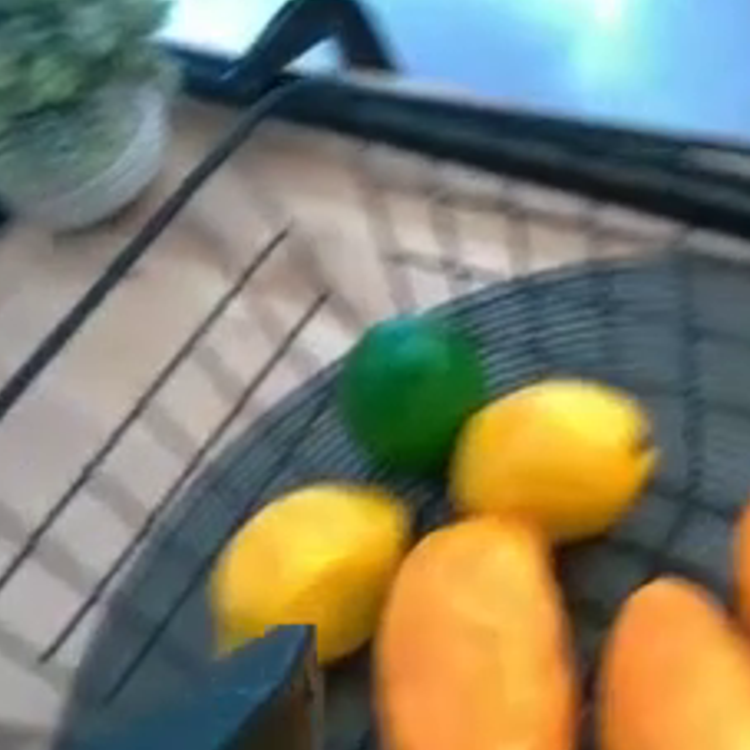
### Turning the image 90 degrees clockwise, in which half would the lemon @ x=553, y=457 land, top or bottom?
bottom

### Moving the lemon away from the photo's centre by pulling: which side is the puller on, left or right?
right

